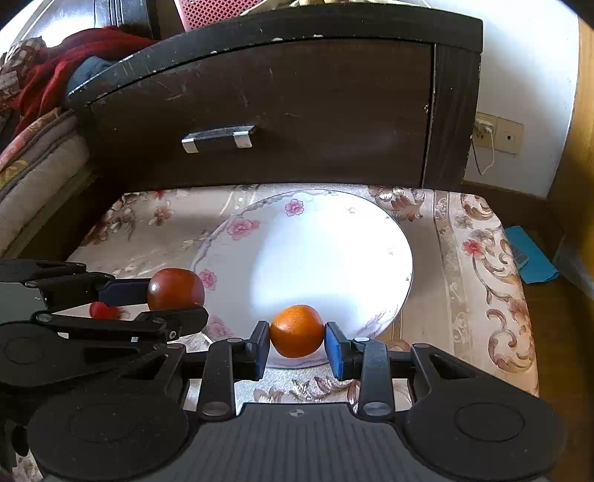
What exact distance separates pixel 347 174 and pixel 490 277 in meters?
0.186

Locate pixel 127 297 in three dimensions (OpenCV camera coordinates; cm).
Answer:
(-11.8, 2.5, 16.2)

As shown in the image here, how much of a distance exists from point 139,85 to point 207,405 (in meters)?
0.369

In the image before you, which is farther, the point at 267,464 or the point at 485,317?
the point at 485,317

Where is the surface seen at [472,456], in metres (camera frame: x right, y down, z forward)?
(0.033, 0.038, 0.035)

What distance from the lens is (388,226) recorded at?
226mm

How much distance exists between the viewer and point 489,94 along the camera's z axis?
44.4cm

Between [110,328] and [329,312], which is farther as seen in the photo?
[329,312]

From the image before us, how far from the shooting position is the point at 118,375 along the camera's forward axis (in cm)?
6.2

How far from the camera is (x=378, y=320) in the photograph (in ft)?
0.578

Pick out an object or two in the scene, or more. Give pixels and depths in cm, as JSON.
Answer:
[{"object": "plate", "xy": [334, 237], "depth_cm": 26.0}, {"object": "red fruit", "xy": [100, 310], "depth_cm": 22.8}, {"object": "small orange fruit", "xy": [297, 330], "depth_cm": 13.4}, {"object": "flowered tablecloth", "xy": [482, 297], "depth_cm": 19.8}]

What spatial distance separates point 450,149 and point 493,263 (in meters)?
0.123

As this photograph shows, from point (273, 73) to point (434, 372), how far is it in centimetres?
27.8

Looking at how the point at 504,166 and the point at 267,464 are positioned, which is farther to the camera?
the point at 504,166

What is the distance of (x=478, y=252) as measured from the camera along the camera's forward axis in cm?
22.9

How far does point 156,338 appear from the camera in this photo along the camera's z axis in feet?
0.393

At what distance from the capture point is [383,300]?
7.58 inches

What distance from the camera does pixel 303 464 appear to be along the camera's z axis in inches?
1.59
